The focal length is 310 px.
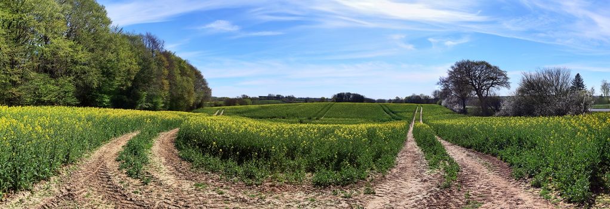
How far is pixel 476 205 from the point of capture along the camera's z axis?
8.30 m

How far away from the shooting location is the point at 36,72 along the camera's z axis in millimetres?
32625

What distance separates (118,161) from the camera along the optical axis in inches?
515

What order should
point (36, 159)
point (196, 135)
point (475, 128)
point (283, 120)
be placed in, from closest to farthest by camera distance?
1. point (36, 159)
2. point (196, 135)
3. point (475, 128)
4. point (283, 120)

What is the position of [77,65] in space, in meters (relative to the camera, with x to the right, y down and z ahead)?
(-26.82, -4.53, 36.19)

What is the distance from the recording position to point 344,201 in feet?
30.2

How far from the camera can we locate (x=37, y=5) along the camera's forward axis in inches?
1152

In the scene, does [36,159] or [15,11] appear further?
[15,11]

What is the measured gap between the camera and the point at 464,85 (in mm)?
62094

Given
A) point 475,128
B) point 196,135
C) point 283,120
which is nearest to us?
point 196,135

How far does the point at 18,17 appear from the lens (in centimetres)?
2808

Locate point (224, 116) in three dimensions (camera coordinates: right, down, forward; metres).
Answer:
(-11.64, 1.76, 44.22)

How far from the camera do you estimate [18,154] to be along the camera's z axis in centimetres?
933

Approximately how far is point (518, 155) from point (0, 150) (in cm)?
1870

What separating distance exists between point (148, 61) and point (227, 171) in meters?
48.4

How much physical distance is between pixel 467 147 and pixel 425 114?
44.2m

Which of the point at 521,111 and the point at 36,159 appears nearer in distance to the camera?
the point at 36,159

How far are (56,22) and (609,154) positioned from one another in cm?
4302

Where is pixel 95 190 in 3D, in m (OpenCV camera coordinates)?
(-6.46, 2.66, 9.49)

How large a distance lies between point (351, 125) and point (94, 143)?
84.4 ft

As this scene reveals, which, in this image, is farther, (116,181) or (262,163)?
(262,163)

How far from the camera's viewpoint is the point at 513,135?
52.8 ft

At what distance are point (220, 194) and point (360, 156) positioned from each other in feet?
22.2
